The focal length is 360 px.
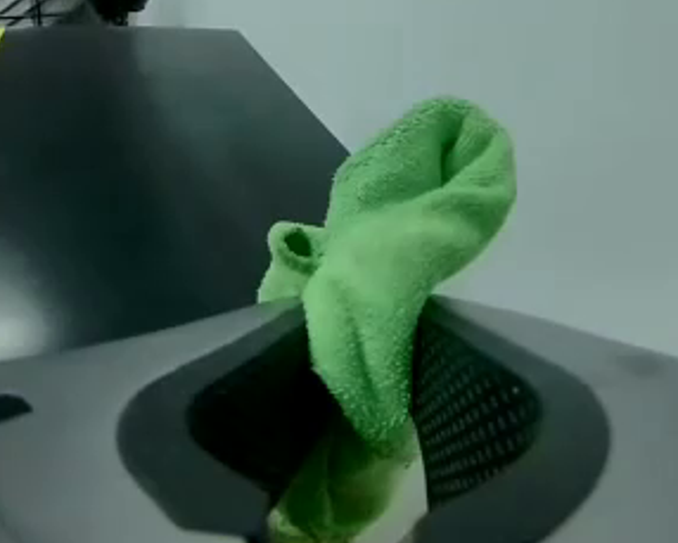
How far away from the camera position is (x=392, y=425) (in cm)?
11.6

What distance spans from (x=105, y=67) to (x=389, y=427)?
1.258ft

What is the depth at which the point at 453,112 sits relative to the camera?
0.339 feet

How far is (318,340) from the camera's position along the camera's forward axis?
10.5 cm

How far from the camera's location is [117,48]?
30.8cm

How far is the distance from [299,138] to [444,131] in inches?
8.83

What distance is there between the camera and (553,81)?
35.3 centimetres

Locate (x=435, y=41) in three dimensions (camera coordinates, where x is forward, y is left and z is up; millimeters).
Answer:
(443, -144, 333)

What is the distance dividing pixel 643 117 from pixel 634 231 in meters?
0.137

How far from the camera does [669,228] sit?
328mm

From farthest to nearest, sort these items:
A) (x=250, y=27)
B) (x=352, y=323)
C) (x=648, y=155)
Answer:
1. (x=250, y=27)
2. (x=648, y=155)
3. (x=352, y=323)

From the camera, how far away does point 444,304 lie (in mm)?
108

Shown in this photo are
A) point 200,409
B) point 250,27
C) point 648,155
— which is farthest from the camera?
point 250,27

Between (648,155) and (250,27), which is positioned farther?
(250,27)

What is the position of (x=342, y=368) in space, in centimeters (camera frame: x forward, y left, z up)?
(10.7, -0.1, -2.7)

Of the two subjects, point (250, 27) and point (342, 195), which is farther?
point (250, 27)

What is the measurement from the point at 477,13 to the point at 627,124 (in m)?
0.250

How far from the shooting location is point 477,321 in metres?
0.097

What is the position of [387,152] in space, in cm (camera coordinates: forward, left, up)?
(10.7, -1.5, 3.6)

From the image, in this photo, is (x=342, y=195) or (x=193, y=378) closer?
(x=193, y=378)

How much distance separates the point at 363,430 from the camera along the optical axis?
0.115 metres

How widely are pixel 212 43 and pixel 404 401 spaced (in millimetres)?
438

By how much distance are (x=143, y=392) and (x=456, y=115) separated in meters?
0.110
